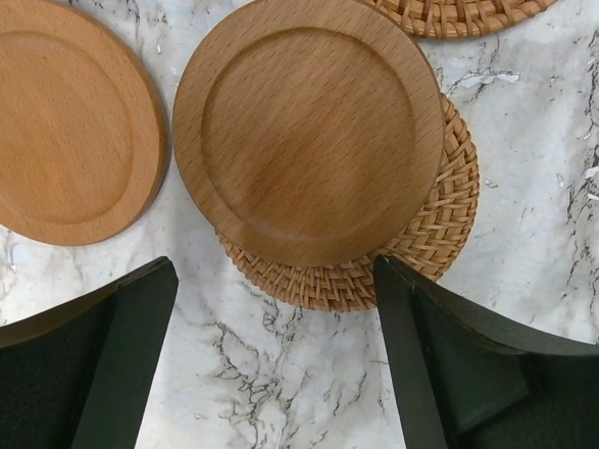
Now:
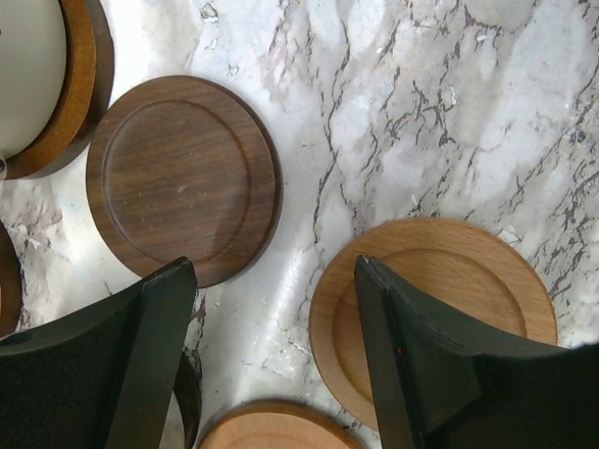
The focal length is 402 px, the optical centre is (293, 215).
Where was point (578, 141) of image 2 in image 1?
out of view
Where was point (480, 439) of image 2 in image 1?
on the gripper
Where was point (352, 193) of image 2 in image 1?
out of view
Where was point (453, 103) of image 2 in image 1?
out of view
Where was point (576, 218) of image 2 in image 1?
out of view
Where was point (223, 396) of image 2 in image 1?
out of view
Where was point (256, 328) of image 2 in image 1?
out of view
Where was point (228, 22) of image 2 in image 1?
out of view
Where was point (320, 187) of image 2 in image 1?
out of view
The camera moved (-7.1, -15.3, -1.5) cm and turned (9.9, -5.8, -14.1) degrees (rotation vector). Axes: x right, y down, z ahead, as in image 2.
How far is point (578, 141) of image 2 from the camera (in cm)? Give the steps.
Same point in image 1: out of view, so can't triangulate
Depth by eye: about 13.7 cm
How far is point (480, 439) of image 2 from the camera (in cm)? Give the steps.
Same point in image 1: it moves with the camera, so can't triangulate
Depth by eye: about 6.0 cm
